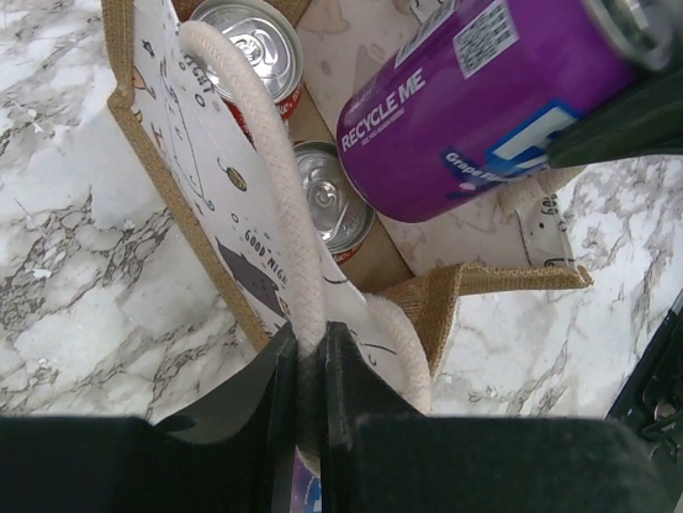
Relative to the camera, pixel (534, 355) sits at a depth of 416 millimeters.
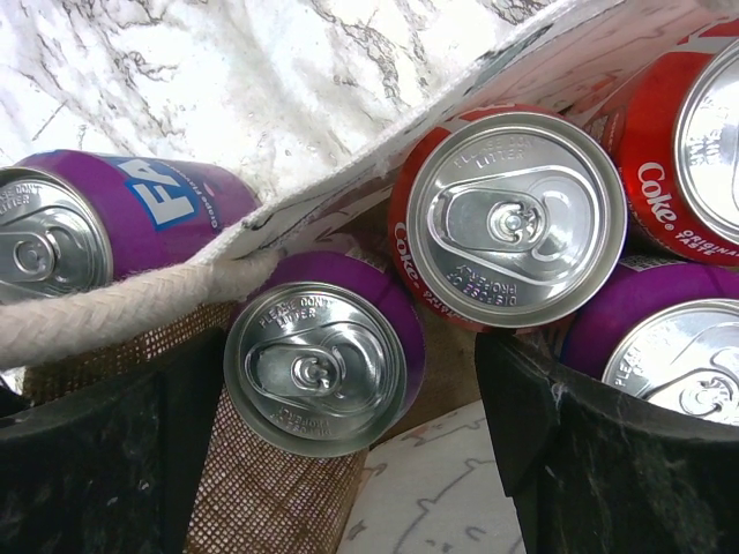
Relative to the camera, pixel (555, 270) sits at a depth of 110 millimeters.
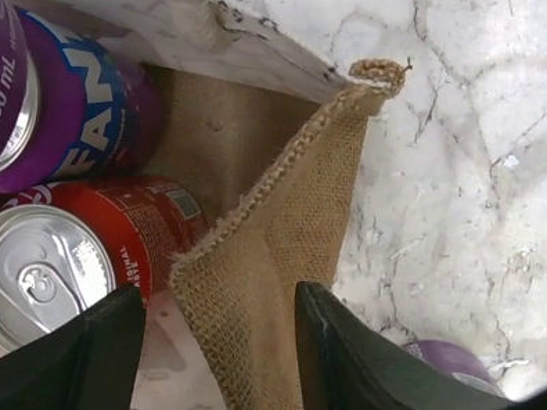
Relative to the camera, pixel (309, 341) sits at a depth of 116 millimeters.
